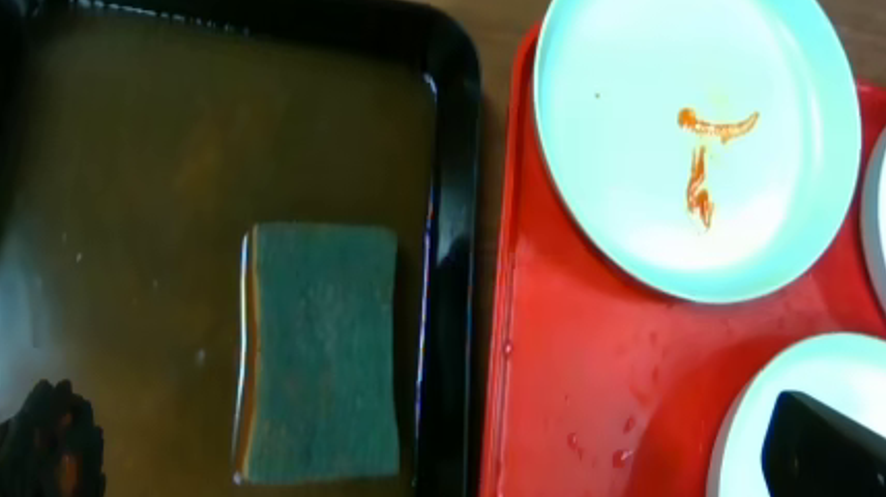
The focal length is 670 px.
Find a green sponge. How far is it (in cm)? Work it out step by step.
Location: (317, 429)
Edge pixels: (316, 224), (316, 481)
Size in pixels = 481 − 224 = 257 px
Physical size ≈ 9.0 cm
Distance from the camera = focal length × physical size / size in pixels = 670 × 9.0 / 257 = 23.5 cm
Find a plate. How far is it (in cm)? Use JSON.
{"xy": [686, 27], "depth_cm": 33.9}
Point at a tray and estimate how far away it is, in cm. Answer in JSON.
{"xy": [193, 98], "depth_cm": 27.6}
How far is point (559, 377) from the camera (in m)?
0.29
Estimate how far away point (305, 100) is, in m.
0.29
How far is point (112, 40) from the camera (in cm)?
27.2
